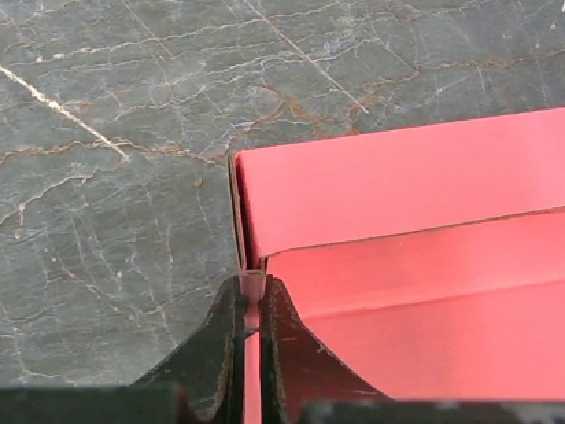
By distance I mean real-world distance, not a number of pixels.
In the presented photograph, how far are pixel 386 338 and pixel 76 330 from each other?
99 millimetres

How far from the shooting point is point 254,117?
198 mm

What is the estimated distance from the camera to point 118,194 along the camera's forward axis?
0.183m

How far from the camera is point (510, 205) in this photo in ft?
0.346

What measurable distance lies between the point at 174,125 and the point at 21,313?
0.269 feet

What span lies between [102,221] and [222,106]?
6.0 cm

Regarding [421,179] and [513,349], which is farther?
[513,349]

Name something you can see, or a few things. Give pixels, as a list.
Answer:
- thin red wall (253, 350)

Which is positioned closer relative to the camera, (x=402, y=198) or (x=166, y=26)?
(x=402, y=198)

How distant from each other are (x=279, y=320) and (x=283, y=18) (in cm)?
14.0

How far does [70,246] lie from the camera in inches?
6.93

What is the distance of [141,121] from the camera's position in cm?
19.3

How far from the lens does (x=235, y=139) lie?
0.638ft

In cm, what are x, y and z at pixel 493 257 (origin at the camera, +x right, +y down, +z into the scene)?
(7.1, 1.5, 18.2)

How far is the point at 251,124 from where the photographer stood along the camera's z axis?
19.7 centimetres

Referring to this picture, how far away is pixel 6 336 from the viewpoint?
165 mm

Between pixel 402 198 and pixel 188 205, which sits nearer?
pixel 402 198

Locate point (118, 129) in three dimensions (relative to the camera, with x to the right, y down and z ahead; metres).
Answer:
(-0.059, -0.029, 0.191)
